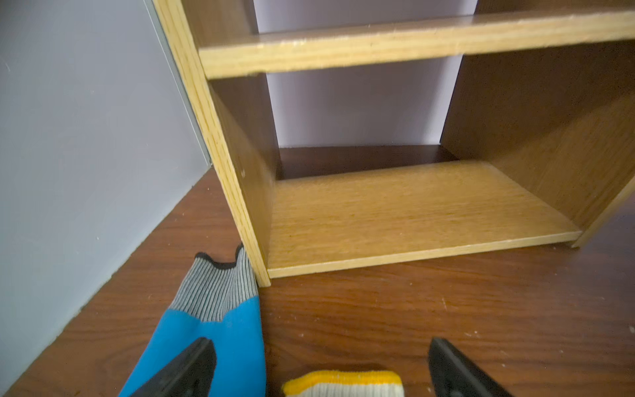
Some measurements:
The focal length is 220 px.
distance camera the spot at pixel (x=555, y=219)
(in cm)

Estimated at 23.0 centimetres.

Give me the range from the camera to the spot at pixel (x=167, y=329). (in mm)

Roughly 167 millimetres.

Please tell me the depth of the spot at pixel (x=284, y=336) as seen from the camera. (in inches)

I'd estimate 6.9 inches.

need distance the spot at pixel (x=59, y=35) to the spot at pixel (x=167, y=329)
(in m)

Approximately 0.319 metres.

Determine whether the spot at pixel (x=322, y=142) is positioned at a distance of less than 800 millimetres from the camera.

Yes.

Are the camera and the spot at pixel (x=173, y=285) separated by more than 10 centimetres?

Yes.

